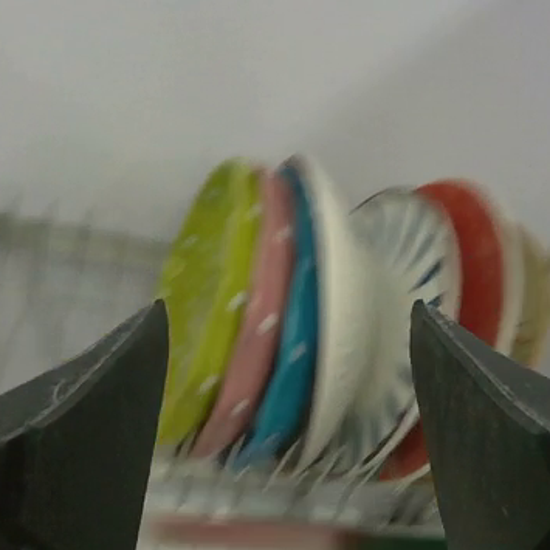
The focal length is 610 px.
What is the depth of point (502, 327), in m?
0.318
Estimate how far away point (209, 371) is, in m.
0.303
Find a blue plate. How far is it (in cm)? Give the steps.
Pixel: (284, 408)
Opposite edges: (267, 460), (308, 197)
Span in pixels = sqrt((308 - 267)^2 + (460 - 197)^2) = 266 px
Physical span: about 14.8 cm
Depth = focal length * physical span / span in pixels = 610 * 14.8 / 266 = 33.9 cm
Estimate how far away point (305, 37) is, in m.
0.446
